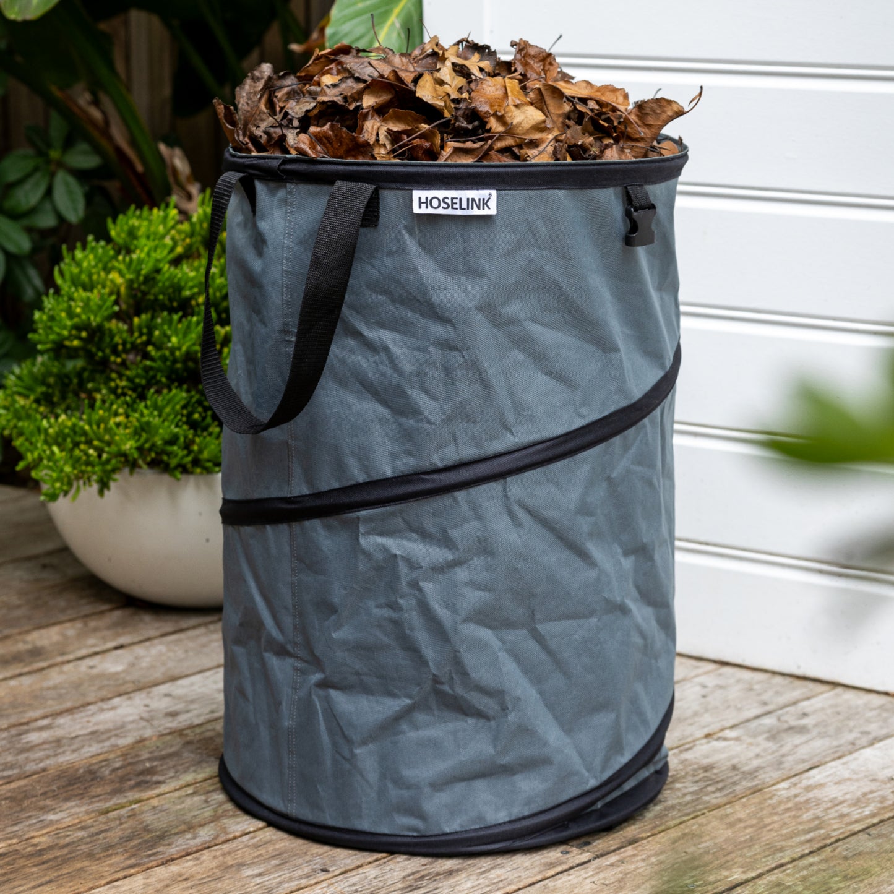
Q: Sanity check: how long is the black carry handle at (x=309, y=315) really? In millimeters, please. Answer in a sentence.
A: The maximum extent of the black carry handle at (x=309, y=315) is roughly 262 mm.
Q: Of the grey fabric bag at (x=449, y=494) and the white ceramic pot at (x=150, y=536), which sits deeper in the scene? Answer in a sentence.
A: Measured from the camera, the farther of the grey fabric bag at (x=449, y=494) and the white ceramic pot at (x=150, y=536) is the white ceramic pot.
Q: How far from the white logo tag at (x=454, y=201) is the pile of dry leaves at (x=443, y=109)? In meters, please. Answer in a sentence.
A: The 3D distance between the pile of dry leaves at (x=443, y=109) and the white logo tag at (x=454, y=201) comes to 0.121 m.
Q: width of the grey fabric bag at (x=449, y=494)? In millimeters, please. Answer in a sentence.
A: For the grey fabric bag at (x=449, y=494), the width is 446 mm.
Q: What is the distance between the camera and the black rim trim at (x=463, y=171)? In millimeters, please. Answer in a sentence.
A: Looking through the camera, the black rim trim at (x=463, y=171) is about 1685 mm away.
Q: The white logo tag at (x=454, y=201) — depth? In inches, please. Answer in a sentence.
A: Looking through the camera, the white logo tag at (x=454, y=201) is about 66.7 in away.
